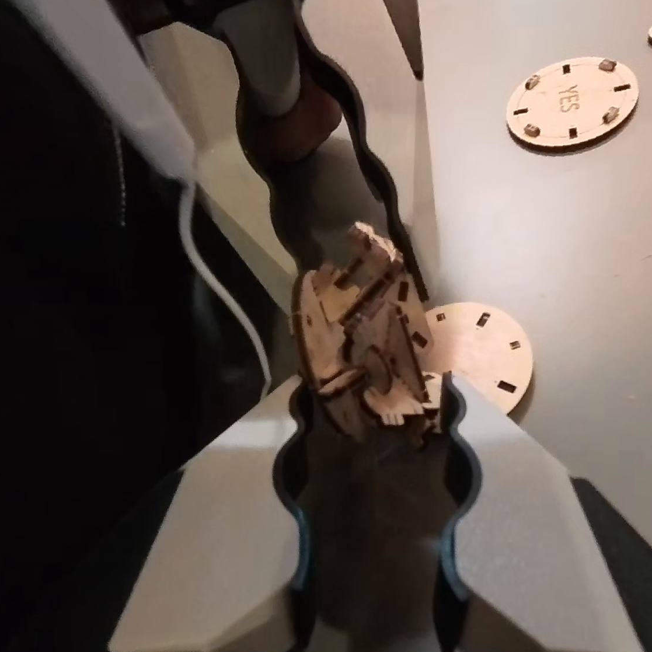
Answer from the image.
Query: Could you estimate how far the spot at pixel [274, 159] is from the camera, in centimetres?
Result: Relative to the camera, the spot at pixel [274, 159] sits at a depth of 24.3 cm.
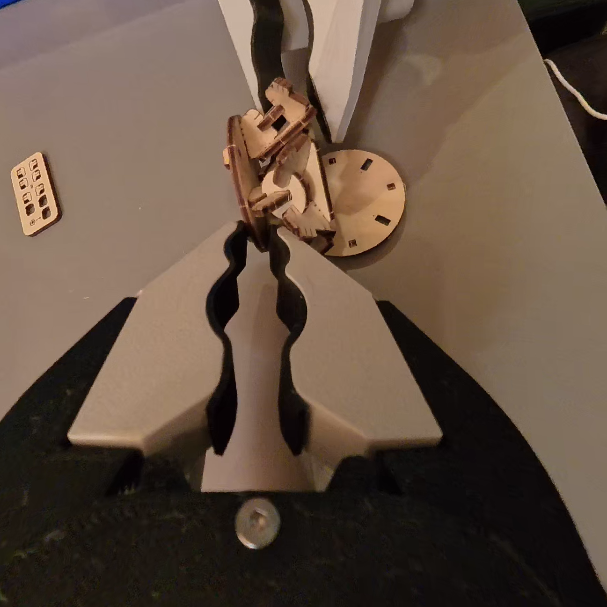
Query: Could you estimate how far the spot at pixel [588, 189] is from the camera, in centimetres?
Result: Relative to the camera, the spot at pixel [588, 189] sits at a depth of 16.0 cm.
